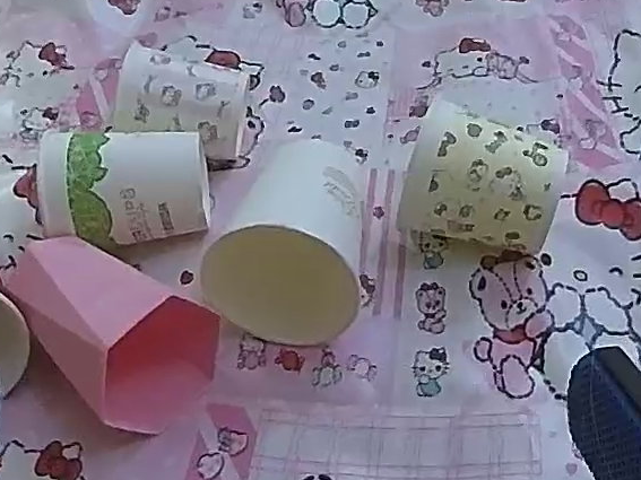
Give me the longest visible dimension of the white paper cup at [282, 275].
approx. 4 inches
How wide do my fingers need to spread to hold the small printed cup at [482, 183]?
approx. 3 inches
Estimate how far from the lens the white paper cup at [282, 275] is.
approx. 12 inches
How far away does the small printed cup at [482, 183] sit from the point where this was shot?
approx. 12 inches
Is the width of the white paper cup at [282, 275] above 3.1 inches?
no
